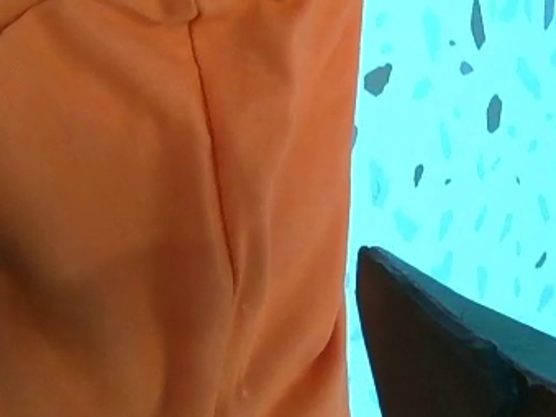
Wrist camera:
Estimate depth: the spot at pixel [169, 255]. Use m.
0.158 m or so.
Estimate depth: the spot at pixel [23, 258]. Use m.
0.139 m or so.
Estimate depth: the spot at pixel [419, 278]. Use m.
0.125 m or so.
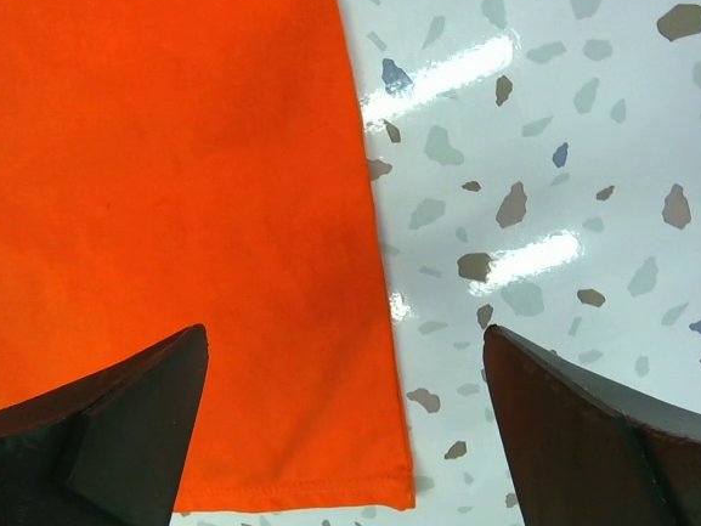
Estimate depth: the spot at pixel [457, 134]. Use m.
0.231 m or so.
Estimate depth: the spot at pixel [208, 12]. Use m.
0.233 m or so.
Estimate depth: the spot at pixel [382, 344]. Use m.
0.258 m or so.
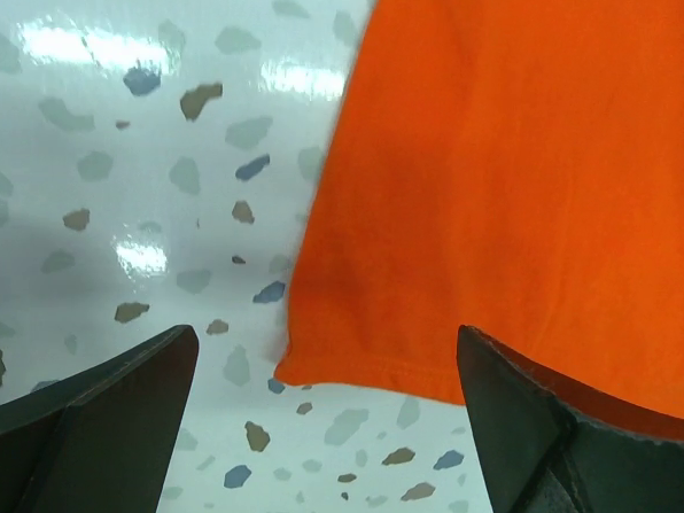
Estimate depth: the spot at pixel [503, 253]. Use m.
0.226 m or so.
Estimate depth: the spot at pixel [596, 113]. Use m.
0.213 m or so.
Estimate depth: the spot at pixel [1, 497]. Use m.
0.065 m or so.
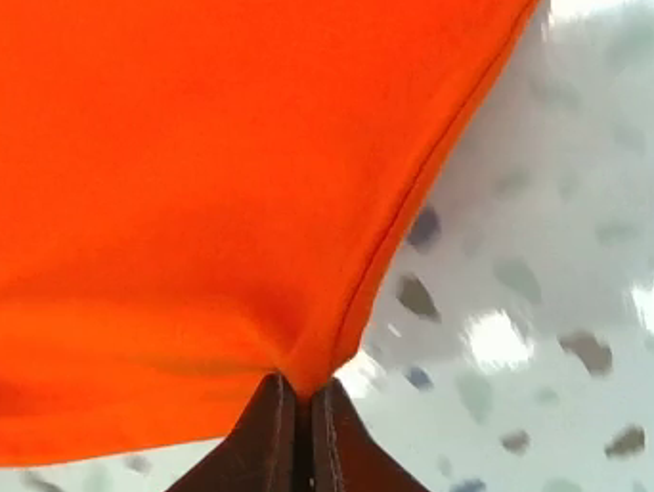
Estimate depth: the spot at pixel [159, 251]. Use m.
0.284 m or so.
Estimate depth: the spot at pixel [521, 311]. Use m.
0.265 m or so.
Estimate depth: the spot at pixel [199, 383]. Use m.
0.263 m or so.
